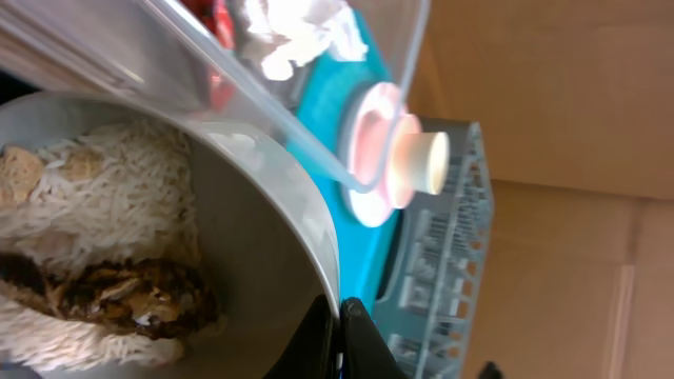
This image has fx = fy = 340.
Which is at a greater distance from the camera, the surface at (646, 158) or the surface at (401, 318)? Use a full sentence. For the surface at (646, 158) versus the surface at (401, 318), the deeper object is the surface at (646, 158).
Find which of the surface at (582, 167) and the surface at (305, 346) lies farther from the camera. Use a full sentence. Of the surface at (582, 167) and the surface at (305, 346), the camera is farther from the surface at (582, 167).
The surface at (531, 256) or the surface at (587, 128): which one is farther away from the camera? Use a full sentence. Comparing the surface at (587, 128) and the surface at (531, 256), the more distant object is the surface at (531, 256).
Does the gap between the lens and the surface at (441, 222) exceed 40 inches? No.
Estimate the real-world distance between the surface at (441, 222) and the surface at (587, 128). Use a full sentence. The straight-line distance between the surface at (441, 222) and the surface at (587, 128) is 18.7 inches.
